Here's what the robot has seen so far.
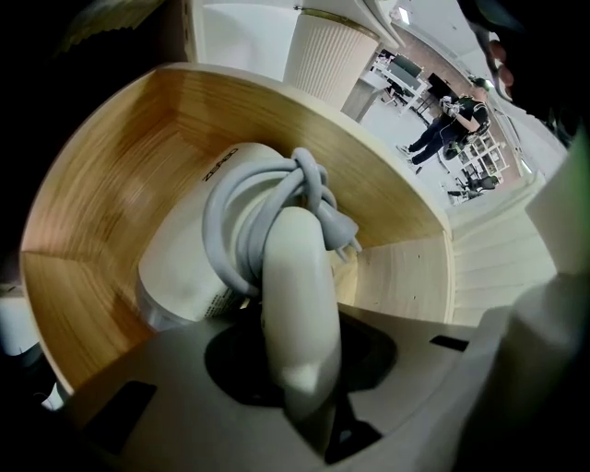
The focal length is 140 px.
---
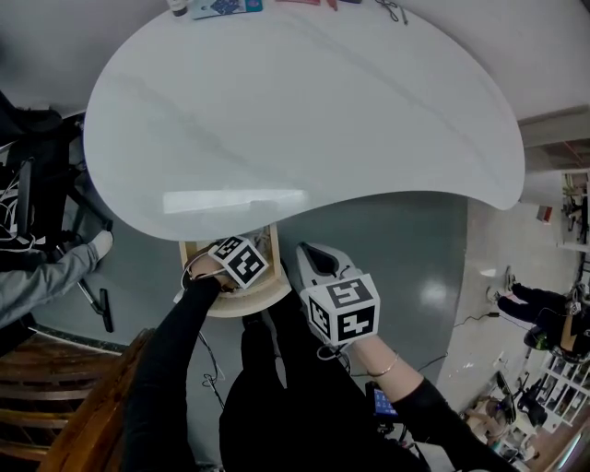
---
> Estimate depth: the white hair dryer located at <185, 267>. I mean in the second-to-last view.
6.2cm
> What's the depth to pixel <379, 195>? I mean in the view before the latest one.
7.9cm
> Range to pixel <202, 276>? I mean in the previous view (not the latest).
6.8cm
